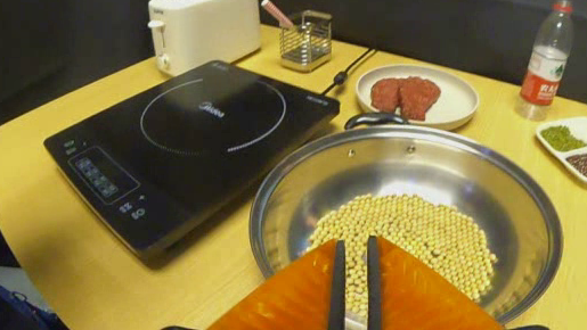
- the pot located at (406, 221) or the toaster located at (203, 24) farther away: the toaster
- depth of the induction cooktop located at (189, 141): 0.411 m
- sensor-to-bottle located at (549, 59) distance: 0.431 m
- the spot at pixel (514, 65)/the spot at pixel (53, 217) farther from lens: the spot at pixel (514, 65)
- distance camera to the spot at pixel (371, 149): 0.378 m
- the spot at pixel (538, 24) vs the spot at pixel (40, 24) farther: the spot at pixel (40, 24)
